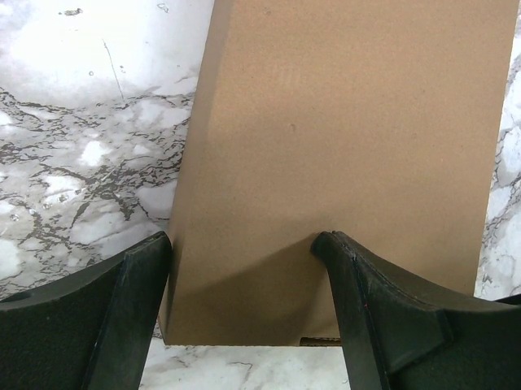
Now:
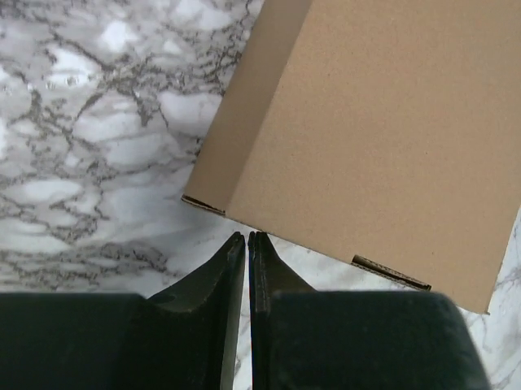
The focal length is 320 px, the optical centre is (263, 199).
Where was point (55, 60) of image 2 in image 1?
[48, 185]
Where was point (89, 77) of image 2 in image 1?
[77, 192]
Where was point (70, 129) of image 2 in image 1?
[67, 237]
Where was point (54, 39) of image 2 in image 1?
[45, 169]
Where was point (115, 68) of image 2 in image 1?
[96, 179]
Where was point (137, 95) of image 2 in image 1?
[118, 196]
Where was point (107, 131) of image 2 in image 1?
[97, 231]
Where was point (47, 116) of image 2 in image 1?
[48, 231]
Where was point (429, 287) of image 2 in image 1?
hidden
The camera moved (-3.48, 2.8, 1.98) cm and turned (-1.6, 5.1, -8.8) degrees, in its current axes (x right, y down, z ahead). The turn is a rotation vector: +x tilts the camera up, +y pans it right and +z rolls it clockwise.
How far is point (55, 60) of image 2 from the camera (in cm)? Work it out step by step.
In image 1: (48, 185)
Lens distortion: small
With the camera's turn undone = (48, 185) rotated by (1.6, -5.1, 8.8) degrees = (9, 137)
Shift in y = 137 - 60 = 77 px
Pixels from centre = 137 - 199 = -62 px
Depth = (focal length × move down - pixels from centre × move ahead) / shift = (320 × 2.8 - (-62) × 1.98) / 77 = (896 - (-122.76)) / 77 = 1018.76 / 77 = 13.2 cm
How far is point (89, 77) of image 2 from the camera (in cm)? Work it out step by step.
In image 1: (77, 192)
Lens distortion: small
With the camera's turn undone = (77, 192) rotated by (1.6, -5.1, 8.8) degrees = (41, 150)
Shift in y = 150 - 77 = 73 px
Pixels from centre = 150 - 199 = -49 px
Depth = (focal length × move down - pixels from centre × move ahead) / shift = (320 × 2.8 - (-49) × 1.98) / 73 = (896 - (-97.02)) / 73 = 993.02 / 73 = 13.6 cm
